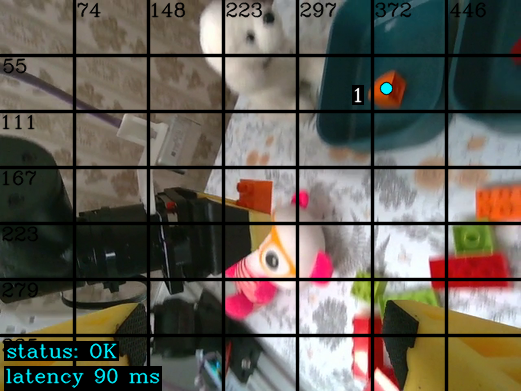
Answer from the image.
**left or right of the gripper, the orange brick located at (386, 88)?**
right

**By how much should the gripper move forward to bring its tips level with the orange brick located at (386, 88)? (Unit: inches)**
14

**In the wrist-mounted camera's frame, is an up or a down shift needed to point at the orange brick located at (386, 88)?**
up

